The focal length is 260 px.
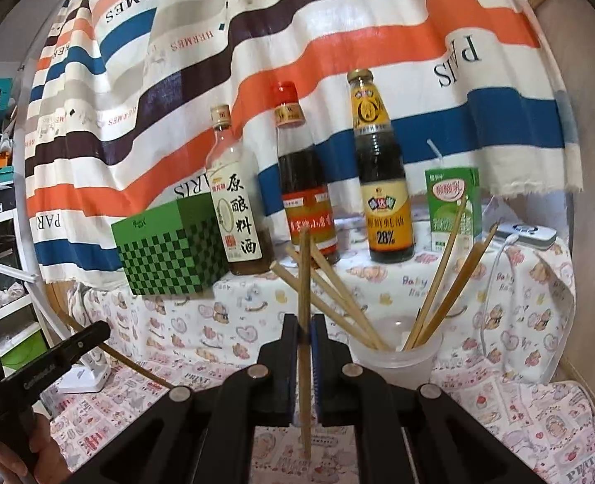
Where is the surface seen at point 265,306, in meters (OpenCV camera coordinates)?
(-0.044, 0.087, 0.332)

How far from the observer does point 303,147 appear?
0.309 meters

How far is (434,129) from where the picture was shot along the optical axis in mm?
278

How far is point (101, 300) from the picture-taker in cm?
45.4

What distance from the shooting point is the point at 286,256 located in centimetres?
38.8

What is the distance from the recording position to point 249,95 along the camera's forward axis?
0.320m

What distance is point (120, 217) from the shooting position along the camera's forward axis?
0.414 meters

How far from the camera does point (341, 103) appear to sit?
0.287 metres

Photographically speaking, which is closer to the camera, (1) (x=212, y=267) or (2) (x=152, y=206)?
(1) (x=212, y=267)

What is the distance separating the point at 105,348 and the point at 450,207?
40.2cm

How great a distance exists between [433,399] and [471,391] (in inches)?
10.10

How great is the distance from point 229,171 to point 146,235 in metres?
0.154

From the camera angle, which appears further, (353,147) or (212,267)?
(212,267)

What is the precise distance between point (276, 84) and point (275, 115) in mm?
47

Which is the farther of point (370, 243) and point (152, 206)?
point (152, 206)

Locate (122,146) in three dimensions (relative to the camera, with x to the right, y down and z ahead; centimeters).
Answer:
(-35.8, -20.1, 40.5)

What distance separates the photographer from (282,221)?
0.368 meters

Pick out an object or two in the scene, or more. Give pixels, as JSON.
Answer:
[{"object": "printed tablecloth", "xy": [533, 411]}, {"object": "frosted cup", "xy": [396, 349]}]
